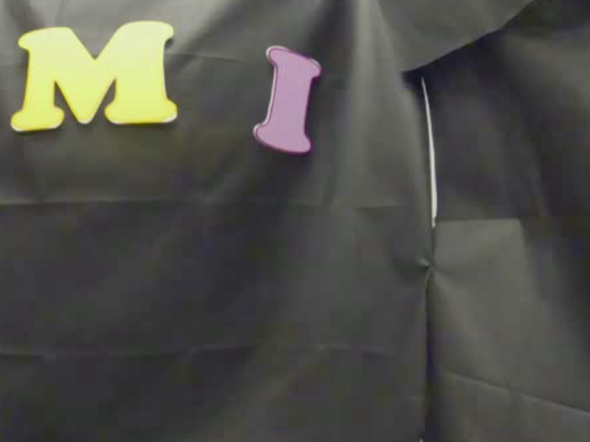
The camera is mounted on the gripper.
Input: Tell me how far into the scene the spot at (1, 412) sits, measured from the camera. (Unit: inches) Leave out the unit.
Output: 31.4
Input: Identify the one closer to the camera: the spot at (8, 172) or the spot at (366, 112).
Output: spot at (8, 172)
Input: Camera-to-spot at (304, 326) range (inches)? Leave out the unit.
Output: 42.5
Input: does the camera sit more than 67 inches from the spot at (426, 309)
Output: No.
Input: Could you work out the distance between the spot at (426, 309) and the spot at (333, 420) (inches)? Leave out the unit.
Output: 17.4
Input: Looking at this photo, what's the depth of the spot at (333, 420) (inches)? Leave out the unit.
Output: 42.0
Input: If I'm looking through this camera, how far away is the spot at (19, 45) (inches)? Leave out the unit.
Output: 32.4
